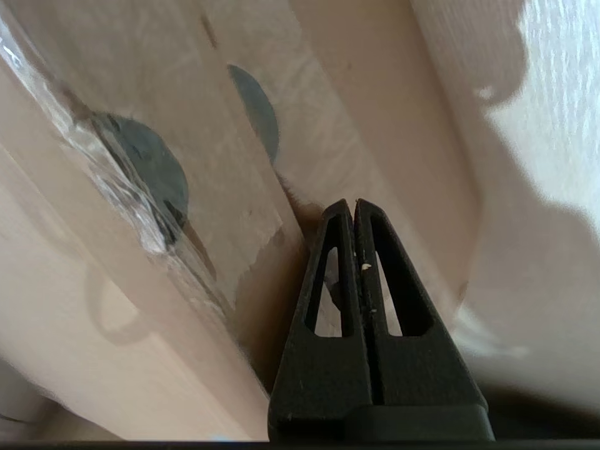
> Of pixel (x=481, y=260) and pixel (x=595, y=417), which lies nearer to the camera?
Pixel (x=481, y=260).
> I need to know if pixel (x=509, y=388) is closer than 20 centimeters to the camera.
Nope.
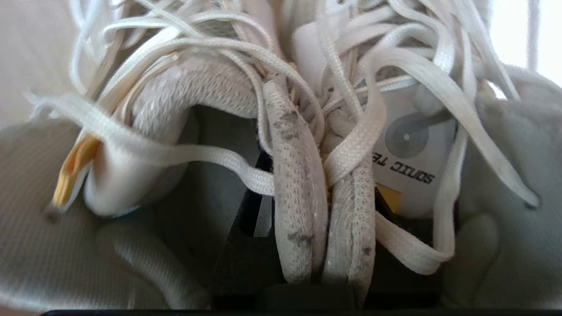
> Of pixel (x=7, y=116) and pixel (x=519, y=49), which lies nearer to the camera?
Pixel (x=519, y=49).
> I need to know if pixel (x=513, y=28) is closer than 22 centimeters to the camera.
Nope.
